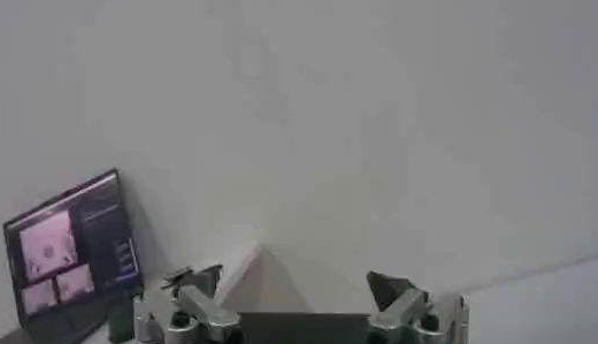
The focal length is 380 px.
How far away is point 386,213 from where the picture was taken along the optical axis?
0.675 meters

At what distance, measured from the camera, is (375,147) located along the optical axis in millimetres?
663

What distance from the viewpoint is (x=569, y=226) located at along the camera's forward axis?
61.2cm

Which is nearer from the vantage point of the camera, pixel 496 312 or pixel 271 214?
pixel 496 312

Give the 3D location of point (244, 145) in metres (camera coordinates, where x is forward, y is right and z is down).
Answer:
(0.719, -0.105, -0.050)

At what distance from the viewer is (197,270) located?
723mm

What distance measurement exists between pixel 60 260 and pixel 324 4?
766 millimetres

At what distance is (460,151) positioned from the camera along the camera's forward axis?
633 millimetres

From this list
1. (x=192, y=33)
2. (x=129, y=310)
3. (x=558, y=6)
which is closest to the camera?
(x=129, y=310)

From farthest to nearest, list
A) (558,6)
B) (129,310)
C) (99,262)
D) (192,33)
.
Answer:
(99,262) → (192,33) → (558,6) → (129,310)

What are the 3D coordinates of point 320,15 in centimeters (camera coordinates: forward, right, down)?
(65.2, 3.5, -26.4)

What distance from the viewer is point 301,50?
668 mm

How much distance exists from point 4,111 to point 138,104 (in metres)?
0.373

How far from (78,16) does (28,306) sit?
0.659m

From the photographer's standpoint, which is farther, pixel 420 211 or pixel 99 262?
pixel 99 262

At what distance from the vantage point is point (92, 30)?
760mm

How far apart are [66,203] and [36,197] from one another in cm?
11.5

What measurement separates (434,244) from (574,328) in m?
0.220

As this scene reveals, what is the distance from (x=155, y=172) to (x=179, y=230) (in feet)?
0.435

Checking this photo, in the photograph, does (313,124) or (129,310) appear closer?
(129,310)

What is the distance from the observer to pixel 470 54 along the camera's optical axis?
60.9 cm

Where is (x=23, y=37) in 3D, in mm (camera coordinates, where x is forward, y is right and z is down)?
(802, -607, -296)

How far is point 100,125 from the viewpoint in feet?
2.591
